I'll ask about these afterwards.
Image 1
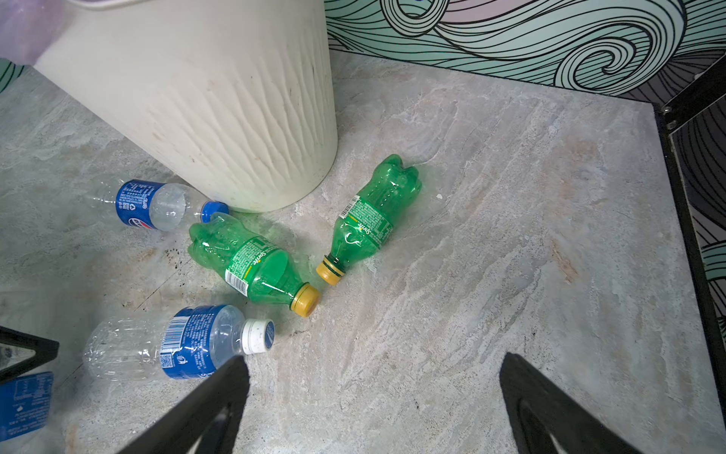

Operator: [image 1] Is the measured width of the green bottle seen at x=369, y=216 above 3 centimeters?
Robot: yep
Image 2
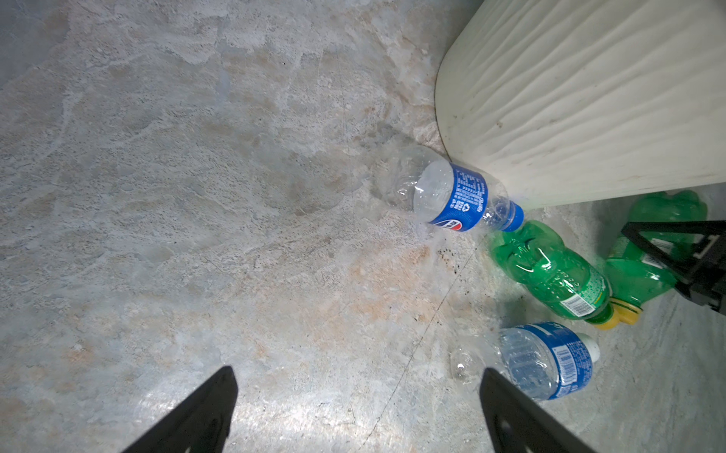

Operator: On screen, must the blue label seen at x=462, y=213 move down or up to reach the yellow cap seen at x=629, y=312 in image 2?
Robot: down
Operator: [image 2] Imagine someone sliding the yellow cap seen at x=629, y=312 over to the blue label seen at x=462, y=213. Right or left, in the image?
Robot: left
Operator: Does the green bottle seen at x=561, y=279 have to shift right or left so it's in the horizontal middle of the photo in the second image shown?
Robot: left
